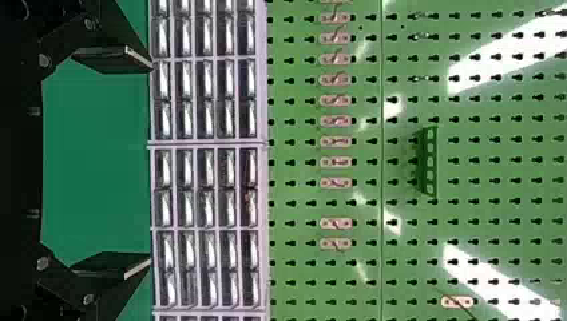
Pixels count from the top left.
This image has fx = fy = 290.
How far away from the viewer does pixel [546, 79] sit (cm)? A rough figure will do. About 68 centimetres from the camera.
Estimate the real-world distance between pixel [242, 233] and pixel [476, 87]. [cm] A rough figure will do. 64 centimetres
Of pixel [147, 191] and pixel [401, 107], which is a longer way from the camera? That would be pixel [401, 107].
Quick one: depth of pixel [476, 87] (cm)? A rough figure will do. Somewhere near 68 centimetres.
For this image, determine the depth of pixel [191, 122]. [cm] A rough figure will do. The camera is 56 centimetres from pixel [191, 122].
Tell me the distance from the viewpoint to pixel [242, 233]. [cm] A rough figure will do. The camera is 57 centimetres from pixel [242, 233].
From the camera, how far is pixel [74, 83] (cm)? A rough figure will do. Roughly 37 centimetres from the viewpoint.
